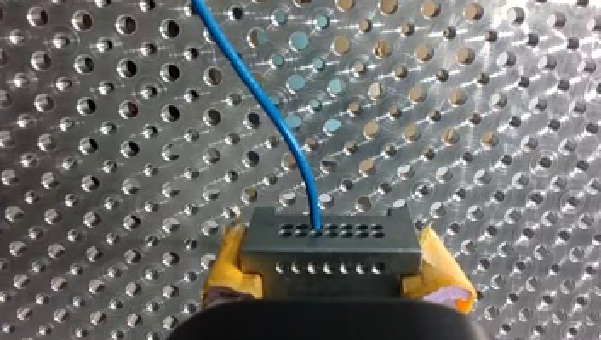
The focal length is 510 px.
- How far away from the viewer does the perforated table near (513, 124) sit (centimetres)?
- 25.7 centimetres
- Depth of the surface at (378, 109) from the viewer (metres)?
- 0.255 metres
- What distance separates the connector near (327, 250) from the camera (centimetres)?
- 12.8 centimetres
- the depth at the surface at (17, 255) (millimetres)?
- 282 millimetres
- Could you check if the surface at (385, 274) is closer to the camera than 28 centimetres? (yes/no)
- yes
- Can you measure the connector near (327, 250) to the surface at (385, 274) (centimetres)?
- 1.6 centimetres
